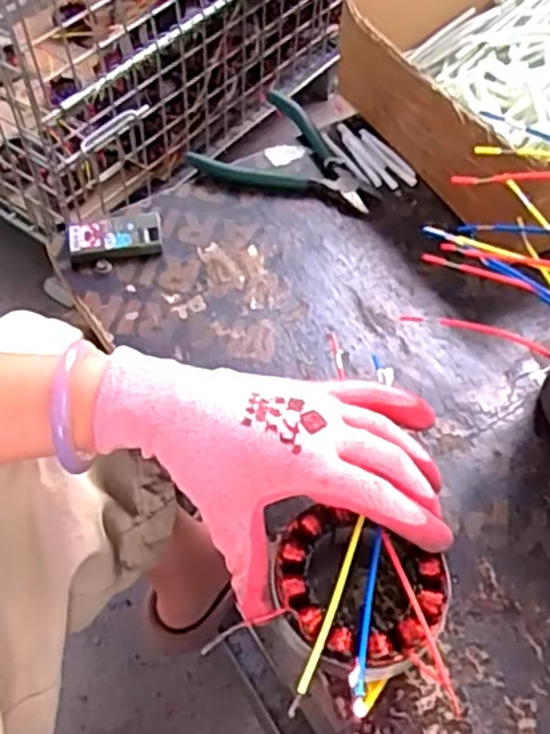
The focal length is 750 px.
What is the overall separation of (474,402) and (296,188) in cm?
21.7

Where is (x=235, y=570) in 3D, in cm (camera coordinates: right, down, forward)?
(-2.0, 10.0, 36.8)

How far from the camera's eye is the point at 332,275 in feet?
1.753

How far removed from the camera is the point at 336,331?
0.503m

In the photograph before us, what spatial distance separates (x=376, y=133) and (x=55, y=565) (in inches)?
16.23

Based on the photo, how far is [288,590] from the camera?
366mm

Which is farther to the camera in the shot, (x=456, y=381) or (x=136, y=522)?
(x=136, y=522)

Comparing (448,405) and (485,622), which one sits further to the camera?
(448,405)

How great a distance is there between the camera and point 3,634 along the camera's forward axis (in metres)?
0.453

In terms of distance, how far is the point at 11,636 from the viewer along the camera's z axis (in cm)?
45.6

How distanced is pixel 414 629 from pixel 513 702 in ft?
0.224

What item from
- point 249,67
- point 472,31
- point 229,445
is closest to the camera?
point 229,445

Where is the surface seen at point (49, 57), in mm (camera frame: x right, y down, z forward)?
(-444, -608, 1448)

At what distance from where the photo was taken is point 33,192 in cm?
116.9

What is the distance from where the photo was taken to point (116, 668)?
90.7 centimetres

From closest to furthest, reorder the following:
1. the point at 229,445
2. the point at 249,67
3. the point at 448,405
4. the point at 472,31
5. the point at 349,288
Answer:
the point at 229,445 → the point at 448,405 → the point at 349,288 → the point at 472,31 → the point at 249,67

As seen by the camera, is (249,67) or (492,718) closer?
(492,718)

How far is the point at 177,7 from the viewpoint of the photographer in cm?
104.9

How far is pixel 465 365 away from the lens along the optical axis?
49.4 cm

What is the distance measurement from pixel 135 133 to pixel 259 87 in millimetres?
292

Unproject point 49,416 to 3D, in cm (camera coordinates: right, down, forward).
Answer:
(-11.3, 2.5, 37.0)

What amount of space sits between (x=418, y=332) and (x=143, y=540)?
0.267 meters

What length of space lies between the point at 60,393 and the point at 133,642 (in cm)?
65.1
